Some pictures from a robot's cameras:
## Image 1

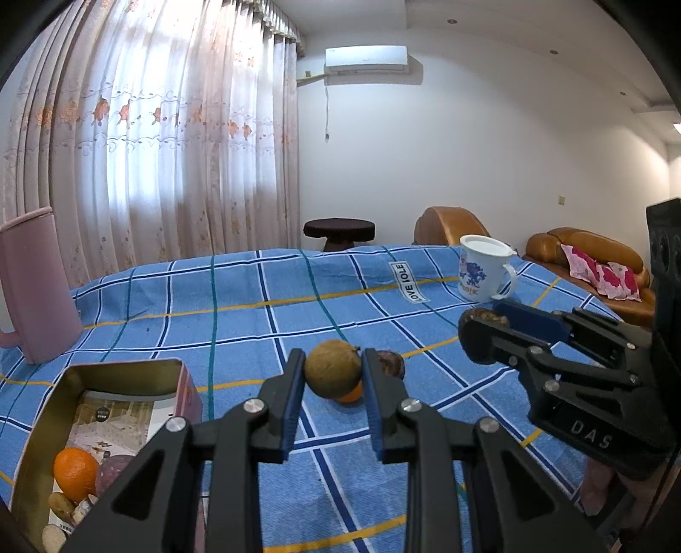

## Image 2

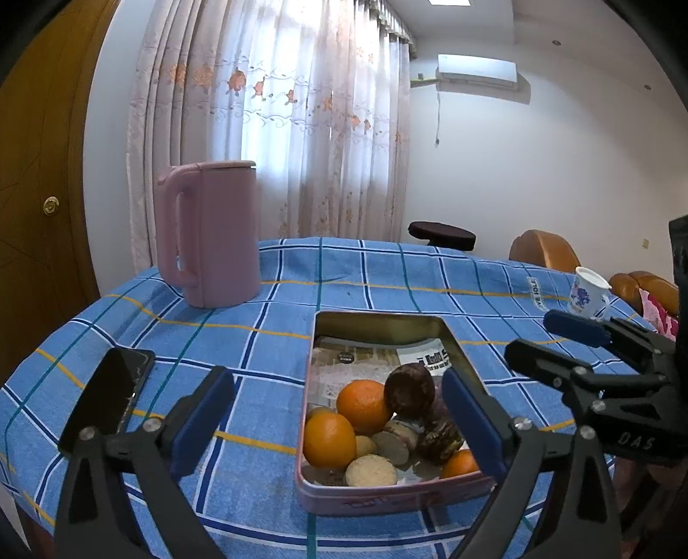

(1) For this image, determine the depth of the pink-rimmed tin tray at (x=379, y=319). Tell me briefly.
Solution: About 29.6 cm from the camera.
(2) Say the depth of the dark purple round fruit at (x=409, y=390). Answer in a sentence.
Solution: Its depth is about 16.8 cm.
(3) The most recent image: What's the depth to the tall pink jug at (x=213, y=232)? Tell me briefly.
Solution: Around 33.2 cm.
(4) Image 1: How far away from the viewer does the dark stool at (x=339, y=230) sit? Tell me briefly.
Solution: Roughly 202.8 cm.
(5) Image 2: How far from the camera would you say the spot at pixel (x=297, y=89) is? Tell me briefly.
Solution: About 110.6 cm.
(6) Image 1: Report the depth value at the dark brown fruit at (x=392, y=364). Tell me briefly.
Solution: Maybe 22.3 cm.
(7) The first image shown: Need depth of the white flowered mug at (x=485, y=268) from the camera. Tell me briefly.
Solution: About 36.8 cm.
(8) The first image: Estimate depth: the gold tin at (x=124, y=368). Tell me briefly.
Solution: Roughly 17.5 cm from the viewpoint.
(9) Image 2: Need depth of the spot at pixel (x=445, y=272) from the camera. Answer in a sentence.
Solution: Its depth is about 48.7 cm.
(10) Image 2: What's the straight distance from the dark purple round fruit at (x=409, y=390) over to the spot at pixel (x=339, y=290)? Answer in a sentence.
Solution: It's about 28.8 cm.
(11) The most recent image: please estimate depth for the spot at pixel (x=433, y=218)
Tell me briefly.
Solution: Roughly 256.2 cm.
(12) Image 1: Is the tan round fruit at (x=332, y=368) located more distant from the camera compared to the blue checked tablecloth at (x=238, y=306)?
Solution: nope
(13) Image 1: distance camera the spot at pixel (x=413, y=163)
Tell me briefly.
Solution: 218.8 cm, roughly.
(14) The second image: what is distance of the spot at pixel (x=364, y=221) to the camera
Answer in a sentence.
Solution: I'd estimate 204.6 cm.
